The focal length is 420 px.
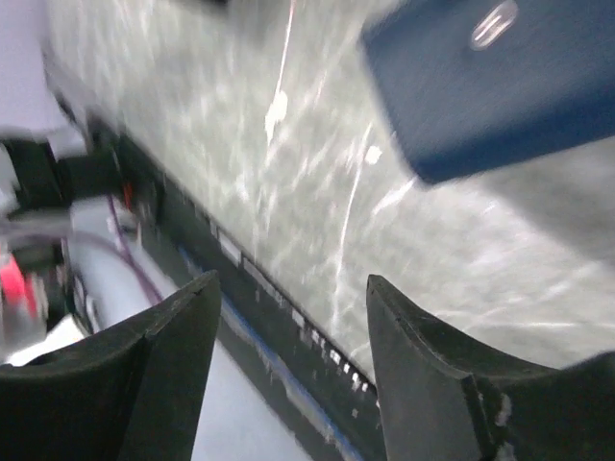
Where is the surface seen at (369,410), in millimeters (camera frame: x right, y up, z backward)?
(42, -121, -279)

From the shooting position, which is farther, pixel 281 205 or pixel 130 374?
pixel 281 205

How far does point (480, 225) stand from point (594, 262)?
0.152ft

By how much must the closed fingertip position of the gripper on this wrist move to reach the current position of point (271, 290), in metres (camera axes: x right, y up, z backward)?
(-0.023, -0.030, -0.183)

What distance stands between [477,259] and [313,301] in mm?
132

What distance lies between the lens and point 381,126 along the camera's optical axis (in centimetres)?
21.6

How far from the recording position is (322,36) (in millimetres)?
229

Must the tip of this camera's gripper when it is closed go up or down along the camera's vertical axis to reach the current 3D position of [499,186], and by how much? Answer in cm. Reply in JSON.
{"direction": "up", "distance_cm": 3.7}

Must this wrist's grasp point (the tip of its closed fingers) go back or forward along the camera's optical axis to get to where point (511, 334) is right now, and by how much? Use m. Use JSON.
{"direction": "forward", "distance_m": 0.043}

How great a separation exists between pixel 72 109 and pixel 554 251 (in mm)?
631

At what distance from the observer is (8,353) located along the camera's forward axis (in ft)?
4.18

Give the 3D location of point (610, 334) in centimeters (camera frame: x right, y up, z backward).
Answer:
(11.9, -4.1, -16.1)

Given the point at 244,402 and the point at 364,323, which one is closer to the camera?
the point at 364,323

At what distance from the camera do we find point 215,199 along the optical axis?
0.36m

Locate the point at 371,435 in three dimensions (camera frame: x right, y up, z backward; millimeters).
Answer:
(44, -140, -284)

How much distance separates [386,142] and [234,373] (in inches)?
11.67

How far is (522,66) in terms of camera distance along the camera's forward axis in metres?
0.14

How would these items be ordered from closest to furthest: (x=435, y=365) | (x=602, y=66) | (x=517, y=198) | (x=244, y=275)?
(x=435, y=365) < (x=602, y=66) < (x=517, y=198) < (x=244, y=275)

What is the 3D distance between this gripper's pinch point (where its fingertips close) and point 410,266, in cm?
9.8

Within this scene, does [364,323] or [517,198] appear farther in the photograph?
[364,323]

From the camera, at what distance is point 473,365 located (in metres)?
0.07

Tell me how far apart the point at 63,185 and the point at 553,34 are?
1.477 ft

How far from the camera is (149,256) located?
51.3cm

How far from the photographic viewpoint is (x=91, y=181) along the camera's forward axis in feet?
1.49

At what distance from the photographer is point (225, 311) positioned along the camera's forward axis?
398mm

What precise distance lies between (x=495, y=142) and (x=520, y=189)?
2.8cm

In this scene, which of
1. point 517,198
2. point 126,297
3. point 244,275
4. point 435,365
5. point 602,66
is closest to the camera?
point 435,365
